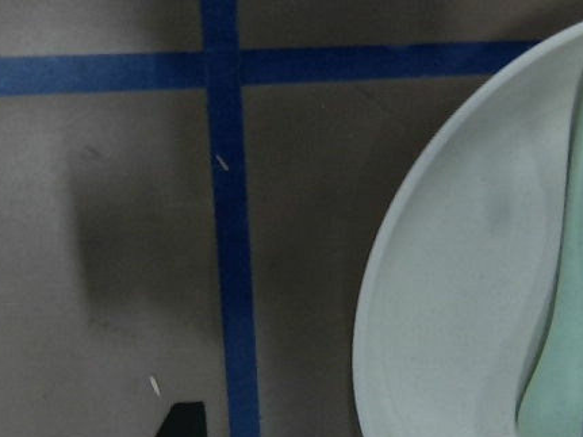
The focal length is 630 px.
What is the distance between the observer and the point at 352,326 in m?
0.20

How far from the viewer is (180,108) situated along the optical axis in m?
0.18

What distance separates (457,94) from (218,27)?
0.07 metres

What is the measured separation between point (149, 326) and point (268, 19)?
0.10m

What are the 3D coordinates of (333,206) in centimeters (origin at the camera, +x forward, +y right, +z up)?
(19.2, 1.3, 0.4)

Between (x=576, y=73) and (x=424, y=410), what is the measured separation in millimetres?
120

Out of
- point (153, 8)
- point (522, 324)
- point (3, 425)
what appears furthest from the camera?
point (522, 324)

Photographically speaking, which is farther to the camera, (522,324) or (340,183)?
(522,324)

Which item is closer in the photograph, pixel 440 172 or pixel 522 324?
pixel 440 172

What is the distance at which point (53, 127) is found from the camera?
0.17 m

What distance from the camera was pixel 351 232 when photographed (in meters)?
0.20

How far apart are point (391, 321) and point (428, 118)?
0.213 feet

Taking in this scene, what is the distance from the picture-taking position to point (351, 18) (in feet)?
0.59

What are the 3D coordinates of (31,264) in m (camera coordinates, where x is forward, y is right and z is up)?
(0.178, -0.072, -0.013)

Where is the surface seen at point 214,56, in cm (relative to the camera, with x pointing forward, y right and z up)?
(17.4, -2.1, 4.5)

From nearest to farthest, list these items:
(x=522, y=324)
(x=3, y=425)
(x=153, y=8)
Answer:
1. (x=153, y=8)
2. (x=3, y=425)
3. (x=522, y=324)

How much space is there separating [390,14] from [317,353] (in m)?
0.11

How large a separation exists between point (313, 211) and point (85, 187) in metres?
0.07

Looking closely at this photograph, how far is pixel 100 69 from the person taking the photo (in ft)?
0.56

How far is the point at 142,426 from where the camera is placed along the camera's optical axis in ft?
0.65

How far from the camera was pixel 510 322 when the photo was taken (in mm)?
212

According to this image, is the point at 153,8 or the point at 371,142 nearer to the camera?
the point at 153,8

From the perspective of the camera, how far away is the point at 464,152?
0.19 meters
